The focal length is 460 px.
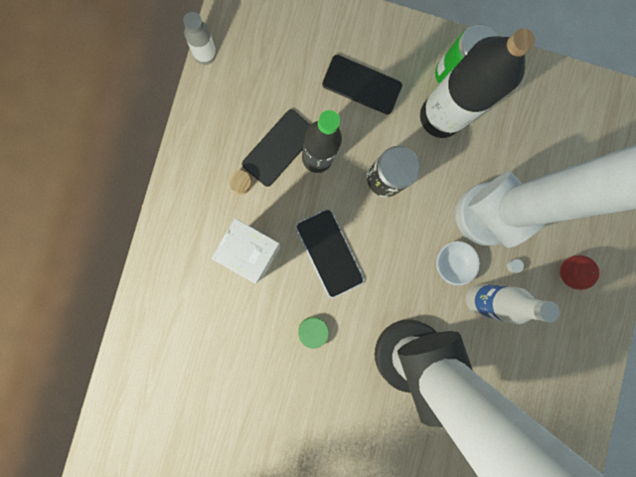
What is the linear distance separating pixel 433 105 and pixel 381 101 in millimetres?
112

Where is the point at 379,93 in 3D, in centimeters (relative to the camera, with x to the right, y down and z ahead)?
(11.8, -27.9, 89.0)

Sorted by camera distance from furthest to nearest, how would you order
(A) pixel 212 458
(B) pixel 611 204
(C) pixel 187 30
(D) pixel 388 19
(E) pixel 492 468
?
1. (D) pixel 388 19
2. (A) pixel 212 458
3. (C) pixel 187 30
4. (B) pixel 611 204
5. (E) pixel 492 468

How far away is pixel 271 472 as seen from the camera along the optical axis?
33.23 inches

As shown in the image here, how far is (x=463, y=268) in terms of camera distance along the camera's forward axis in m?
0.887

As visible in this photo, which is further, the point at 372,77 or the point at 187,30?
the point at 372,77

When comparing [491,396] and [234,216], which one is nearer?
[491,396]

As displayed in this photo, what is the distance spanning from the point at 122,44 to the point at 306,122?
0.338 metres

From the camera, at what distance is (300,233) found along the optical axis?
86.4 cm

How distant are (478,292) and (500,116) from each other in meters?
0.355

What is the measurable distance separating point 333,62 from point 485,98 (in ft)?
1.061

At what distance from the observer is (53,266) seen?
73.2cm

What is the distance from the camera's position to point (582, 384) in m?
0.897

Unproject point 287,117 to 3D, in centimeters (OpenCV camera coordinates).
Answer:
(-5.8, -22.9, 87.4)

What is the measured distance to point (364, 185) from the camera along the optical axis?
2.907 ft

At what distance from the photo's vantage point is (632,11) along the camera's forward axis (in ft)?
6.458

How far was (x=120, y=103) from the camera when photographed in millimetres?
814

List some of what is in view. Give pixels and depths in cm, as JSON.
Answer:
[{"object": "bowl", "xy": [457, 263], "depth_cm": 88.7}, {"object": "bottle", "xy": [322, 142], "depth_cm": 70.9}, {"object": "phone", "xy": [277, 148], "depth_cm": 86.9}]
